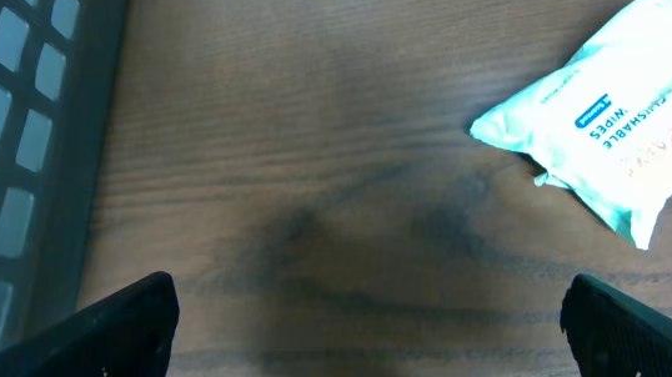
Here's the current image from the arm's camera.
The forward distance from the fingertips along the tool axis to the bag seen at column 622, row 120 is 0.08 meters.
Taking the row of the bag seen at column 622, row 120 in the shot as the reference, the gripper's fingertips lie below it.
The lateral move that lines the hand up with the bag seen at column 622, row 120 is 0.10 meters to the right.
